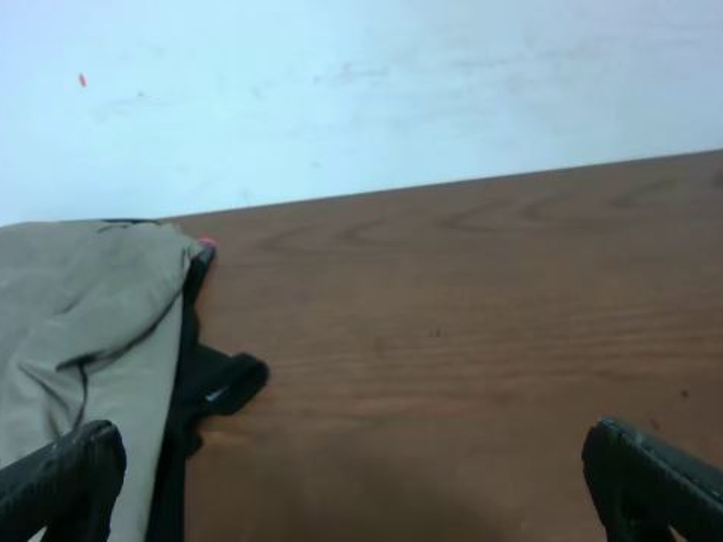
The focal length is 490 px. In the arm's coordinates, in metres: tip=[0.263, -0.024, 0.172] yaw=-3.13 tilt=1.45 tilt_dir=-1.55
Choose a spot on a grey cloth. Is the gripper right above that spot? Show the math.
Grey cloth: at (42, 294)
Where the gripper would land: below the image
Error right in the image ≈ -0.255 m
Error up in the image ≈ 0.248 m
Image right, in the arm's axes = (cos(yaw), sin(yaw)) = (cos(-3.13), sin(-3.13)) = (-1.000, -0.012)
Image up, in the arm's axes = (-sin(yaw), cos(yaw)) = (0.012, -1.000)
Move = error right × image right + error up × image up = -0.255 × (-1.000, -0.012) + 0.248 × (0.012, -1.000) = (0.258, -0.245) m
Goal = tip + move = (0.263, -0.024) + (0.258, -0.245) = (0.521, -0.269) m
Length of the move = √(0.258² + (-0.245)²) = 0.356 m
Lined up (within 0.02 m)? 0.356 ≥ 0.02, so no
